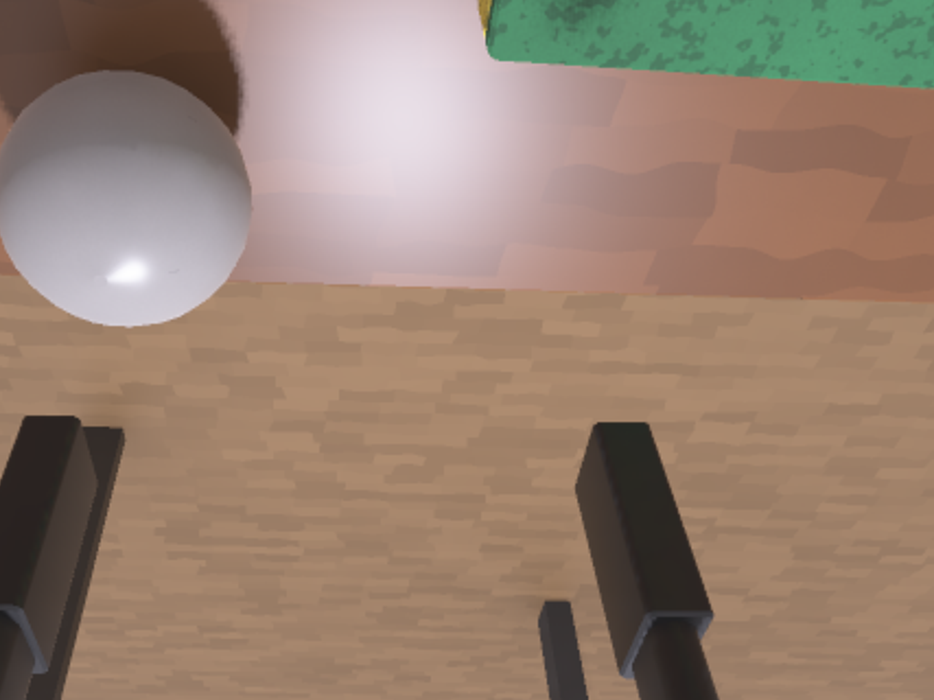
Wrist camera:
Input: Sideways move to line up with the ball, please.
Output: 43 millimeters left, more or less.
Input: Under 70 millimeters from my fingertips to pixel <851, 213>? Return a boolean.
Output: false
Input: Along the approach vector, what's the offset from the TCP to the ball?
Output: That'd be 52 millimeters.
